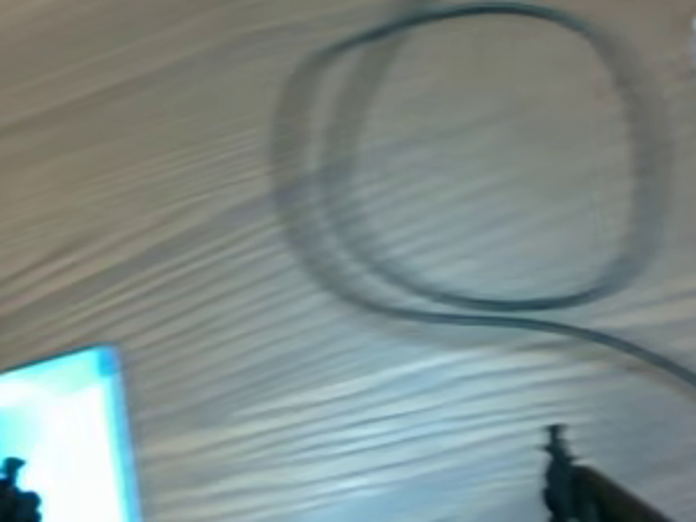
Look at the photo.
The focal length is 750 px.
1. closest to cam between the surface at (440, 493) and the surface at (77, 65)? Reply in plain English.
The surface at (440, 493) is nearer.
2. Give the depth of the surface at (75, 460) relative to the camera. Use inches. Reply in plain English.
The camera is 14.7 in from the surface at (75, 460).
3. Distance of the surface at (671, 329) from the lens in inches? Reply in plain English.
Roughly 14.4 in from the viewpoint.
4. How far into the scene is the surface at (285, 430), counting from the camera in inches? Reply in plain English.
I'd estimate 14.6 in.
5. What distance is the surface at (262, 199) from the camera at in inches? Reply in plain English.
16.3 in from the camera.
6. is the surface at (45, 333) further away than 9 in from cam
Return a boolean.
True
